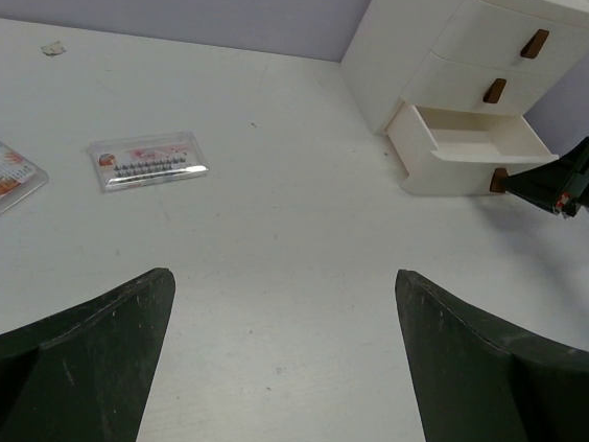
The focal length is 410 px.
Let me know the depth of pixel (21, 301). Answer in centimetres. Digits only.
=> 34.3
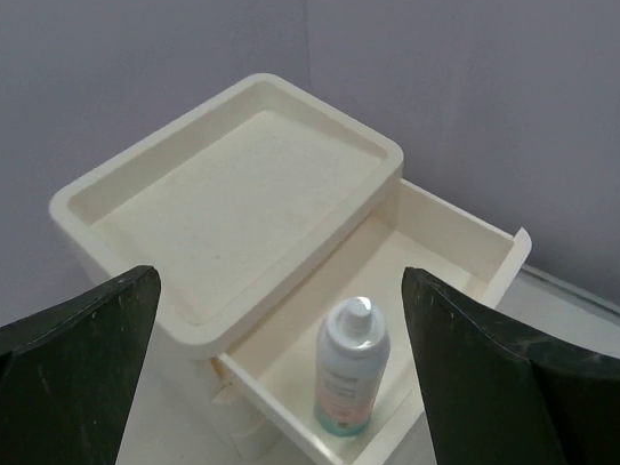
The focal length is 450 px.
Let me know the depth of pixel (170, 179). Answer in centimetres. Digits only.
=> 43.5
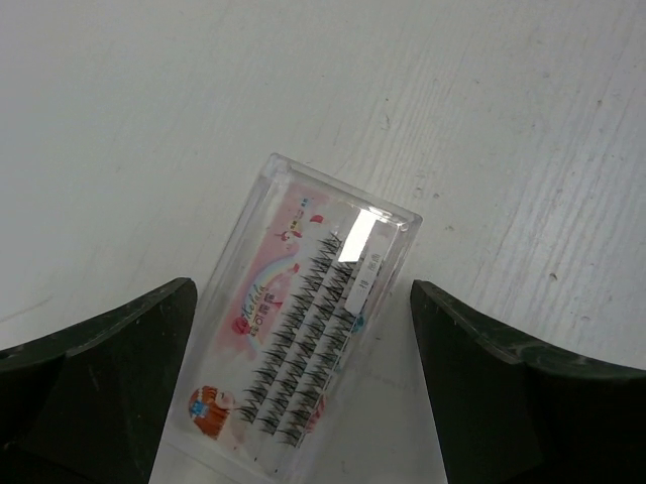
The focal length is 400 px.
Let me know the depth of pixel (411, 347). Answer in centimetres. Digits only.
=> 15.2
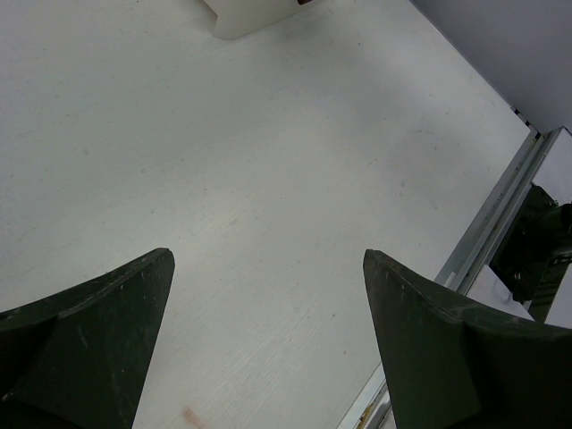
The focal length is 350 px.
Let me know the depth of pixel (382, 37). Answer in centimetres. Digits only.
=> 55.8
